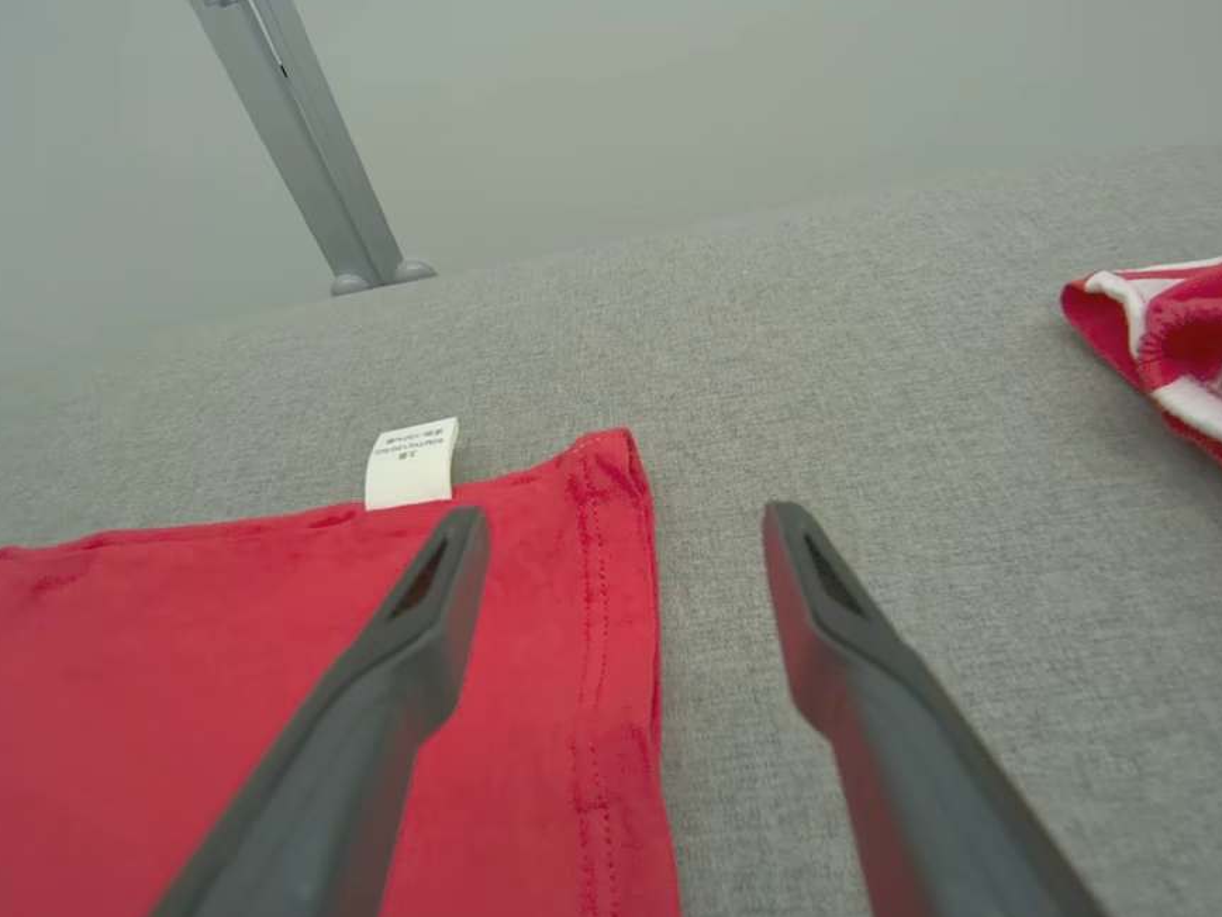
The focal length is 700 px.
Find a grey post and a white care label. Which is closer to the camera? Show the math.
Grey post: at (244, 9), depth ≈ 51.2 cm
White care label: at (413, 452), depth ≈ 21.3 cm
Compare the depths: 21.3 < 51.2
Closer: white care label
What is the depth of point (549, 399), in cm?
24.4
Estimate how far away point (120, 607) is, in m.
0.206
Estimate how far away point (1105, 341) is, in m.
0.201
